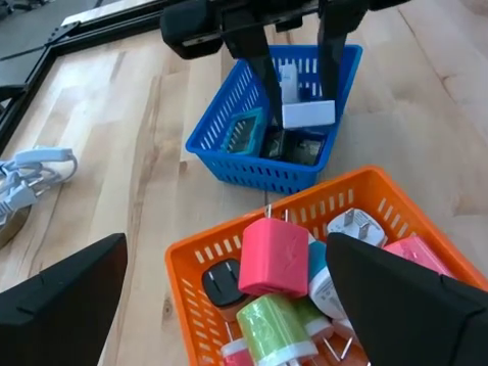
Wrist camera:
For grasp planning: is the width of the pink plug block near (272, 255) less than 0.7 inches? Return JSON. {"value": false}
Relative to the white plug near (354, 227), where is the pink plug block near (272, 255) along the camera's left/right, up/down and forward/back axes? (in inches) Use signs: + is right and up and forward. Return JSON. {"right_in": -2.3, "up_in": -0.4, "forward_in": -1.2}
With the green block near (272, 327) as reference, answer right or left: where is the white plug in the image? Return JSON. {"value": "right"}
